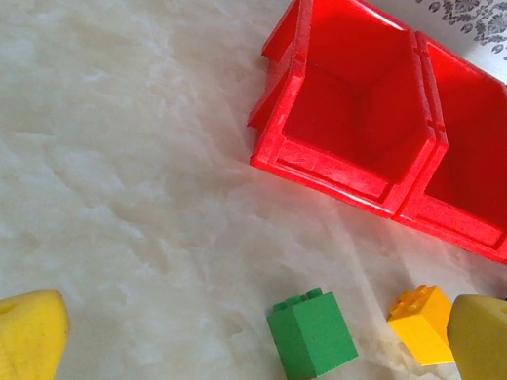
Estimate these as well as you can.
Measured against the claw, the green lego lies right.
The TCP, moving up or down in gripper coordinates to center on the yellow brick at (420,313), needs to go 12.3 centimeters down.
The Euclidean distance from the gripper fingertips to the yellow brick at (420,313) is 20.2 centimeters.
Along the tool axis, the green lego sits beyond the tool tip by 8.0 centimeters.
